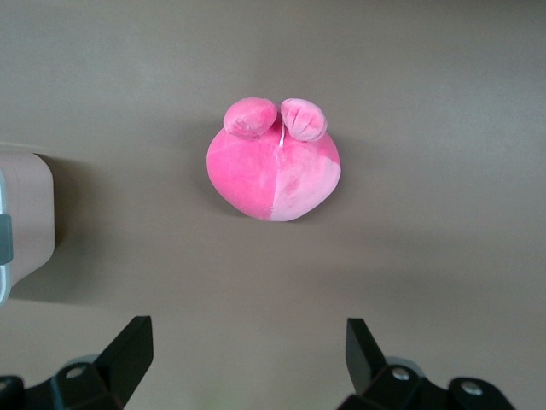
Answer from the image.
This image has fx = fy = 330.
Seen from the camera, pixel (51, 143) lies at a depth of fifty-three centimetres.
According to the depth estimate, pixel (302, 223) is fifty-five centimetres from the camera.
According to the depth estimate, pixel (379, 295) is fifty-eight centimetres from the camera.
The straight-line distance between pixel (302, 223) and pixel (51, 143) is forty-three centimetres.
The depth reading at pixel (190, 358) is sixty-one centimetres.
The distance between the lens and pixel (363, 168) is fifty-four centimetres.
